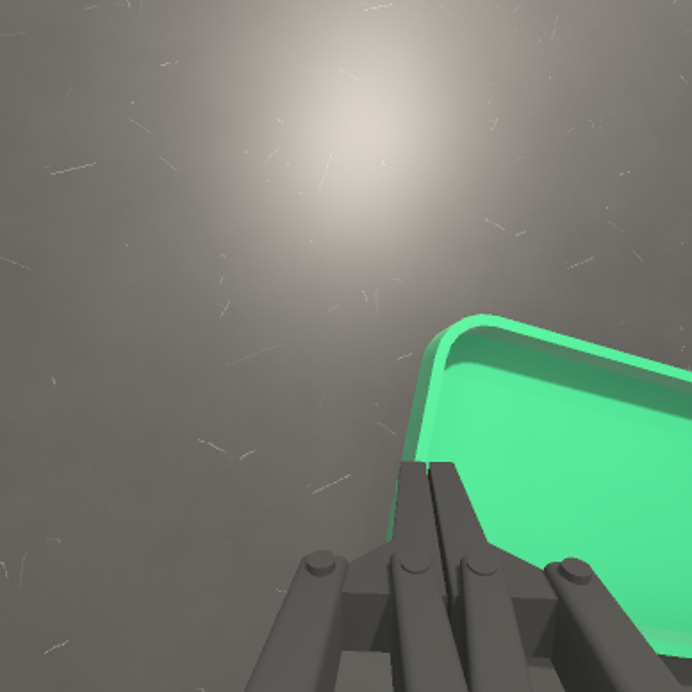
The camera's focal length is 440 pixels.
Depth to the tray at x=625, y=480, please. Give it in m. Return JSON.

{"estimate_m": 0.258}

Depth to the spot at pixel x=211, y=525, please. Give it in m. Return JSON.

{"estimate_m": 0.228}

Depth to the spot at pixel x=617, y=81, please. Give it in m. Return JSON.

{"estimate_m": 0.314}

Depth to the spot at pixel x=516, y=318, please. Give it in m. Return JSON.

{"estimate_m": 0.270}

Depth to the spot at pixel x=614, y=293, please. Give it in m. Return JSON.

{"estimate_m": 0.283}

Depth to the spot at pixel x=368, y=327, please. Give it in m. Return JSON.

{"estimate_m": 0.256}

